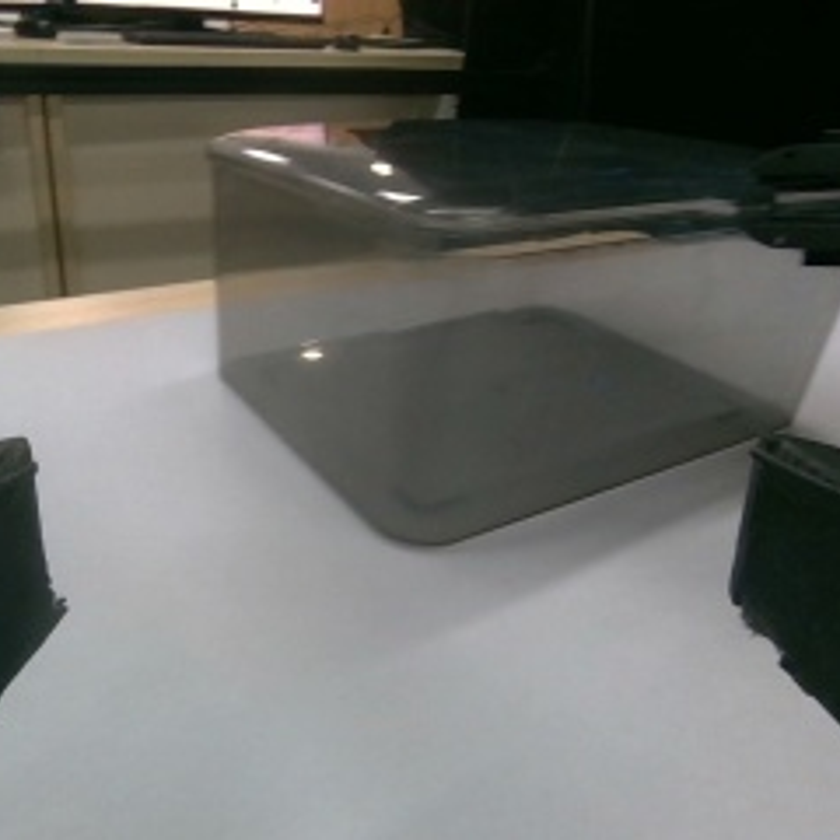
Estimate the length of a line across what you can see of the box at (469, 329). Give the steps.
True size ≈ 25.2 cm
Edge pixels: (218, 339), (834, 315)
Apparent size = sqrt((834 - 218)^2 + (339 - 315)^2) = 616 px
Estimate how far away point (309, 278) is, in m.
0.257
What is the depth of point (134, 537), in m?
0.247
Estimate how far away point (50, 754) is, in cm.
17.6
